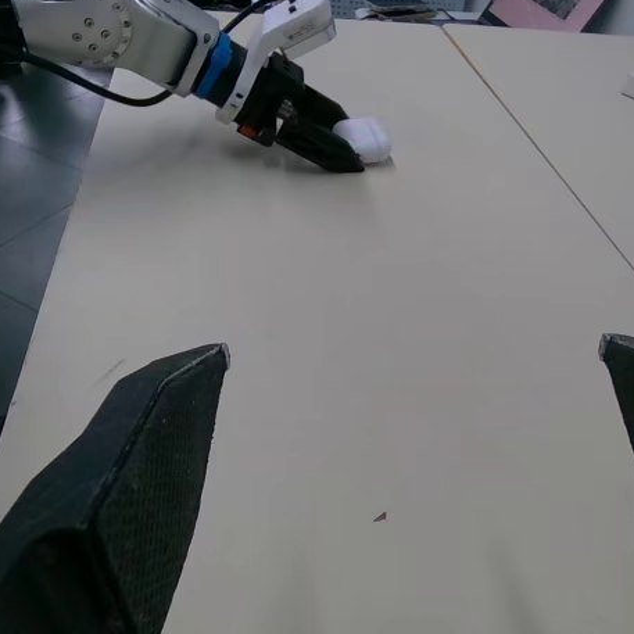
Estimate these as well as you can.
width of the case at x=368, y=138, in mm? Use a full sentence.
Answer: Edge to edge, the case at x=368, y=138 spans 46 millimetres.
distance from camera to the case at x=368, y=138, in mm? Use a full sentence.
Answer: Measured from the camera, the case at x=368, y=138 is 451 millimetres away.
